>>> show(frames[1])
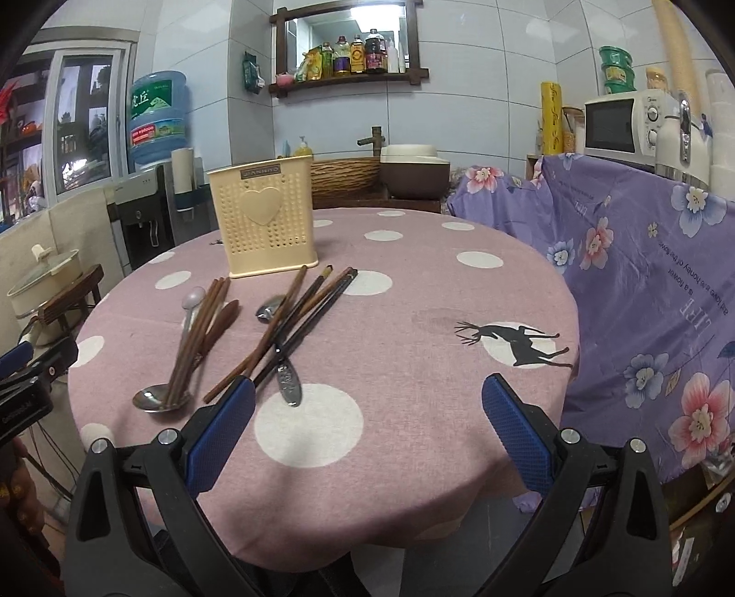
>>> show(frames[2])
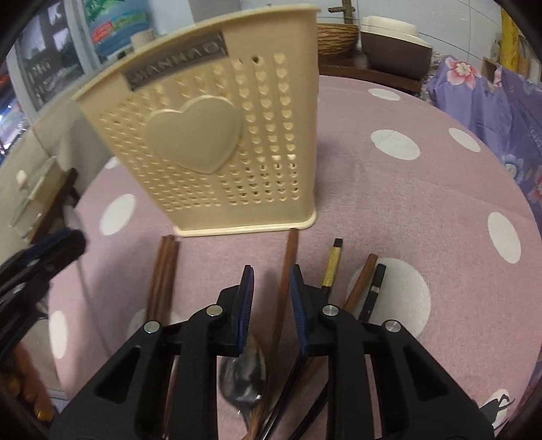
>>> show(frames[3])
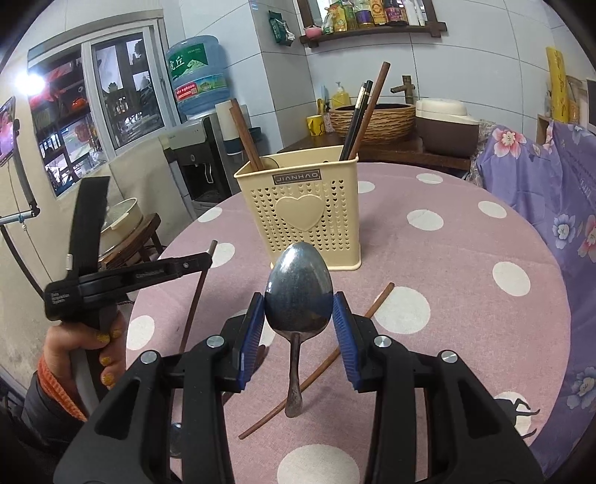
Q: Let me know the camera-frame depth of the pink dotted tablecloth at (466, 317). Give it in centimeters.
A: 20.3 cm
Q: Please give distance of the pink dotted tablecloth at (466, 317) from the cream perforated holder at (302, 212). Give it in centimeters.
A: 23.4 cm
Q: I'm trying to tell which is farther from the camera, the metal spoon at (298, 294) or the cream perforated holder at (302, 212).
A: The cream perforated holder
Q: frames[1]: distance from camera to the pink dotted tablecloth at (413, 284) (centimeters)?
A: 32.9 cm
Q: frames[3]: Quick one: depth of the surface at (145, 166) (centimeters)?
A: 88.6 cm
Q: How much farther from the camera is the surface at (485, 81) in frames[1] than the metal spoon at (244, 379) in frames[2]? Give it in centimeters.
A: 87.2 cm
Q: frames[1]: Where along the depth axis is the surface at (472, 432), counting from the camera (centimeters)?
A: 14.9 cm
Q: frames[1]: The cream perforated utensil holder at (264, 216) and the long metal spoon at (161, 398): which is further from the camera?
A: The cream perforated utensil holder
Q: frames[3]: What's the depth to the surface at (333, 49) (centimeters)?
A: 90.0 cm
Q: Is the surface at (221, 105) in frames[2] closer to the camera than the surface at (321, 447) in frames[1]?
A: Yep
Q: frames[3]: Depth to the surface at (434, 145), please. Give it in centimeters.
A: 61.6 cm
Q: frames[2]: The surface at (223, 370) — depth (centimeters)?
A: 11.0 cm
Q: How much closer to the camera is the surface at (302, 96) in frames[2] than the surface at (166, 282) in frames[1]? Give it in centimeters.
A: 29.4 cm
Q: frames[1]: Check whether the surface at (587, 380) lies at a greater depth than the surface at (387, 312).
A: Yep
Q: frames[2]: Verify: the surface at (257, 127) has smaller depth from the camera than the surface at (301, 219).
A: Yep
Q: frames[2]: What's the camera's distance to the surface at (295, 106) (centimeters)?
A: 8.7 cm
